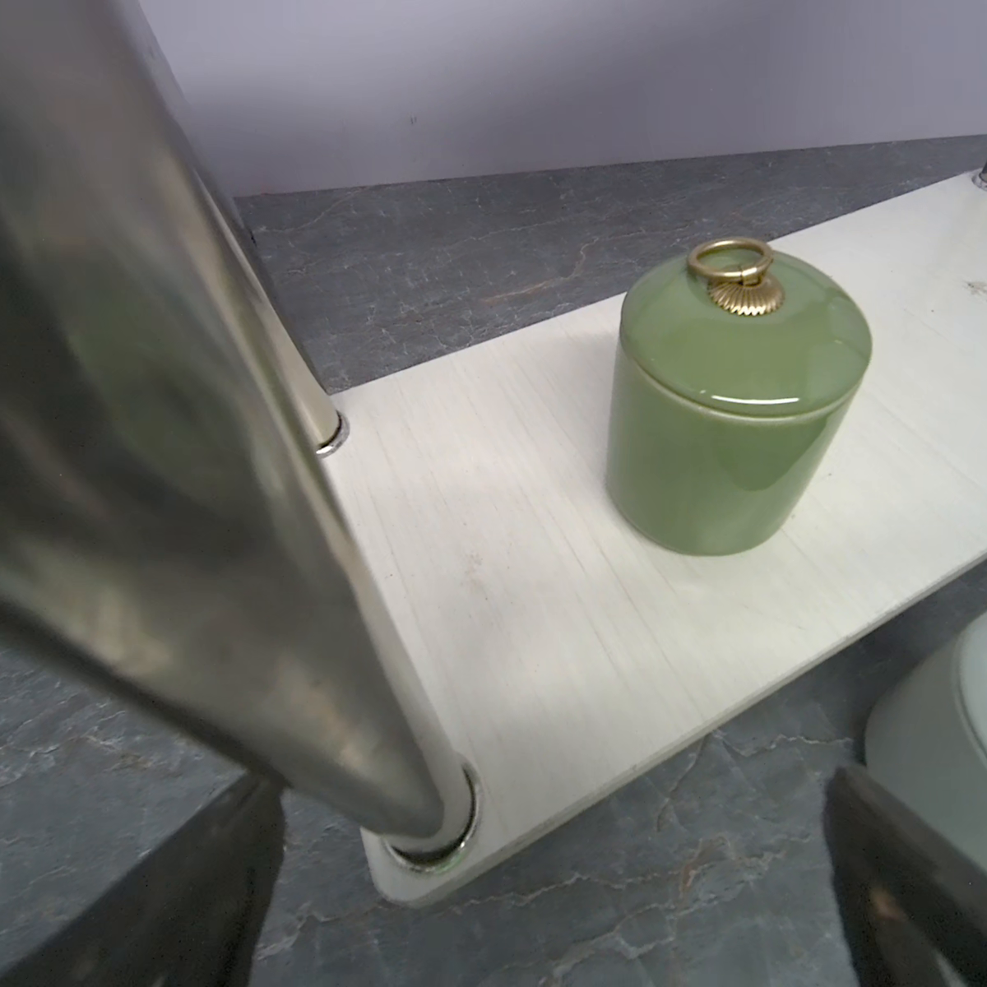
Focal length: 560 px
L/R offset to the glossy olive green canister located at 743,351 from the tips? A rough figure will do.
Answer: 57 mm to the right.
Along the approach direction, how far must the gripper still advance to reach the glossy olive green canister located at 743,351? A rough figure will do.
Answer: 91 mm.
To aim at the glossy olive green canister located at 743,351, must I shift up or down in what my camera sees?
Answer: Up.
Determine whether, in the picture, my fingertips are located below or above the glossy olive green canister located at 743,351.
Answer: Below.
